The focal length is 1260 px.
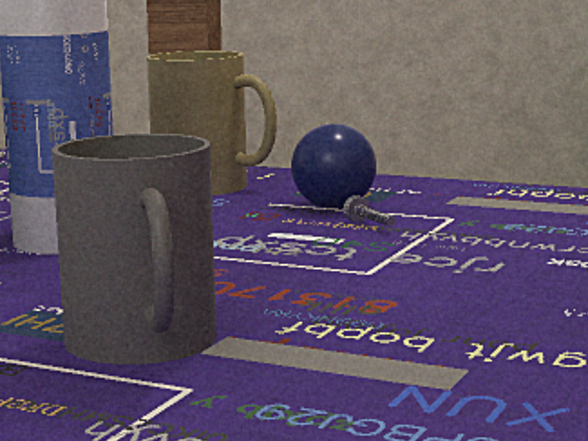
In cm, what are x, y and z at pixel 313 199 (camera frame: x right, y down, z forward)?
(1.5, -1.6, 97.6)

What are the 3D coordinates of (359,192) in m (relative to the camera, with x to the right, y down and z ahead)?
(0.050, -0.021, 0.972)

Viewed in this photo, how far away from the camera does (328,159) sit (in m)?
0.956

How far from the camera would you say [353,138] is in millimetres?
967

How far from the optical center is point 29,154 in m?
0.855

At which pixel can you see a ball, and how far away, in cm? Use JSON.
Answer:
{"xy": [333, 165], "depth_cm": 95.6}

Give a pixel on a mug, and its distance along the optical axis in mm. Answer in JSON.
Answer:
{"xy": [210, 109], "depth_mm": 1038}

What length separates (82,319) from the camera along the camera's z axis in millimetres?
643

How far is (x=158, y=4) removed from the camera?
237.1 cm

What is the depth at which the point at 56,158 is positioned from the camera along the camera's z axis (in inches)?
25.04

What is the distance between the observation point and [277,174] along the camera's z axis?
1140 millimetres

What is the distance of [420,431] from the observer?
549mm
